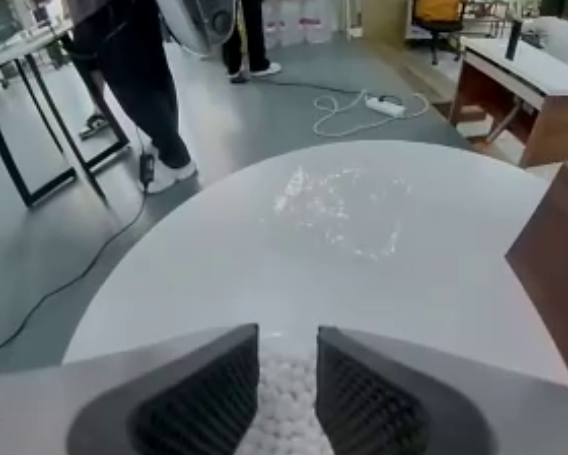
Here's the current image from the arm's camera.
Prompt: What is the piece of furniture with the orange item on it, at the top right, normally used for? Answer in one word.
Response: Sitting

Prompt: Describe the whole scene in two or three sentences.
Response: A gripper with two dark, ridged fingers points toward a white table with a curved edge, on which lies a crinkled, clear, shiny piece of what looks like plastic. Beyond it is a grey floor with cables running across it and people standing, seen only in part. Other tables and an office-style chair are in the background.

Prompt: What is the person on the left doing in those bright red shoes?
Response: The shoes of the person standing on the left are white or pale, not bright red.

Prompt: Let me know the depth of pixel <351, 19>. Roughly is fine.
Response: approximately 307 cm

